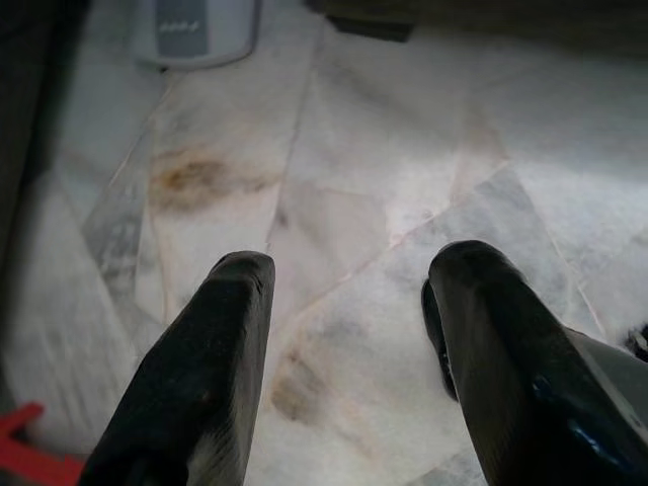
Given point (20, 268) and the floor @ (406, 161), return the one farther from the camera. Point (20, 268) lies farther out.
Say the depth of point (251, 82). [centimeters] 76.5 centimeters, roughly.
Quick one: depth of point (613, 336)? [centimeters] Its depth is about 56.5 centimeters.
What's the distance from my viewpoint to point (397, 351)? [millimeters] Estimated at 628 millimeters.
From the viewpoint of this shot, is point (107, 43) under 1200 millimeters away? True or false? True.
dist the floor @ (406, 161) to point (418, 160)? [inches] I'd say 0.7 inches.
